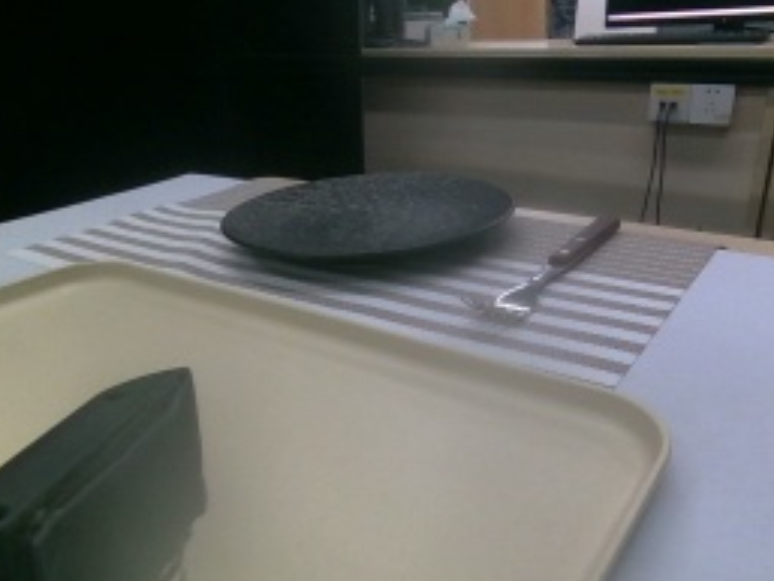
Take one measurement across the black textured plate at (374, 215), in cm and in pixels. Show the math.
Real size ≈ 20.0 cm
Edges: (224, 229), (509, 203)
Size in the image = √((509 - 224)² + (229 - 203)²) = 286 px
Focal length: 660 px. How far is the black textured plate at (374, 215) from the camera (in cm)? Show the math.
Distance from the camera = focal length × real size / size in the image = 660 × 20.0 / 286 = 46.2 cm
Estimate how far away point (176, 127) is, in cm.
110.1
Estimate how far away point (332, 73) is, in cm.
141.2
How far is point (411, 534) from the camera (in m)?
0.201
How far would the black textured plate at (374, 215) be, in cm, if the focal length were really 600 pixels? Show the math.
Distance from the camera = focal length × real size / size in the image = 600 × 20.0 / 286 = 42.0 cm
